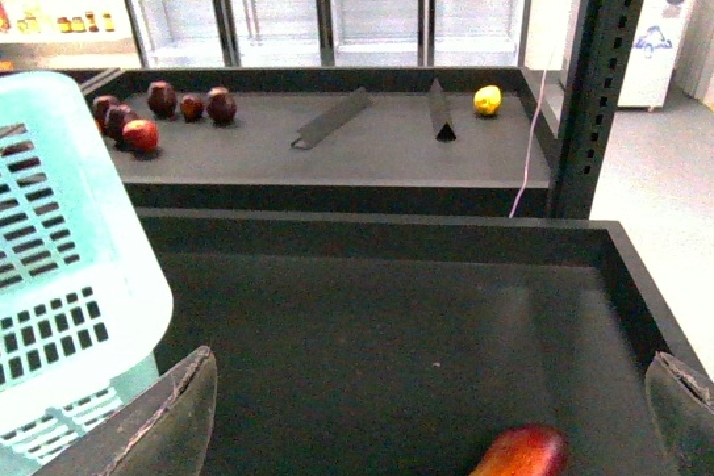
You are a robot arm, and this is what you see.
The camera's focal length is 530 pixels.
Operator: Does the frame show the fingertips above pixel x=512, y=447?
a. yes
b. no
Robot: a.
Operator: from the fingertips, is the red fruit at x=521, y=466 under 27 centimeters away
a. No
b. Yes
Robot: a.
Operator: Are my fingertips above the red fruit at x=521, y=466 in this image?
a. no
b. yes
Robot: b.
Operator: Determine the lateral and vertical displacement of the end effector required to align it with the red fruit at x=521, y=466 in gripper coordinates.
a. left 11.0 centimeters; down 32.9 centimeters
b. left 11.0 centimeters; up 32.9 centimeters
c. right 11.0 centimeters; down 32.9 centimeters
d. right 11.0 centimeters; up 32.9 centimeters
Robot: c.
